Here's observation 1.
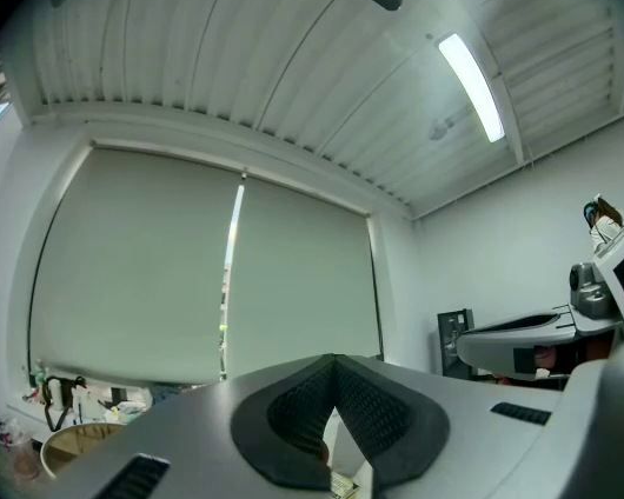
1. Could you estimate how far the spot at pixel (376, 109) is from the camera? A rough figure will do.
1.4m.
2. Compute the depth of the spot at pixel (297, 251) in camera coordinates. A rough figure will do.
1.8m.
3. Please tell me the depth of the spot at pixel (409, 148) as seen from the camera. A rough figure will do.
1.8m.
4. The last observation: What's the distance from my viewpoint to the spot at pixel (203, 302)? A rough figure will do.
1.2m.
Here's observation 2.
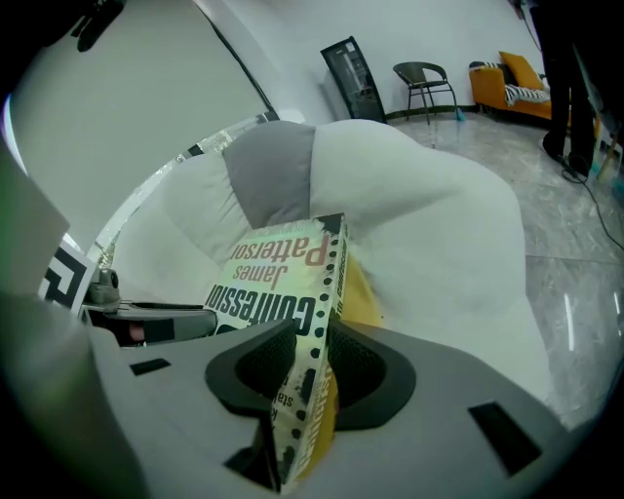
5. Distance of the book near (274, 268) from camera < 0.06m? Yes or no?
No.
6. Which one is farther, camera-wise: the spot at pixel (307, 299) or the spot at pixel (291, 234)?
The spot at pixel (291, 234).
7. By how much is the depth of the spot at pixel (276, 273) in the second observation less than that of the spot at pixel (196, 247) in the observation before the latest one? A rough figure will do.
1.2m.
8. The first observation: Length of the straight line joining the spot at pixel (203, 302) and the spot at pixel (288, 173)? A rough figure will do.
1.5m.
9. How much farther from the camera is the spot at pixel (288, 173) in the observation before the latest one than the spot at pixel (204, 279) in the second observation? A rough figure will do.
1.6m.
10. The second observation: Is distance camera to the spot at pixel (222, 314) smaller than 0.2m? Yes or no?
Yes.
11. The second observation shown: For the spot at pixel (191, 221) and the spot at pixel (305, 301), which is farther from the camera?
The spot at pixel (191, 221).
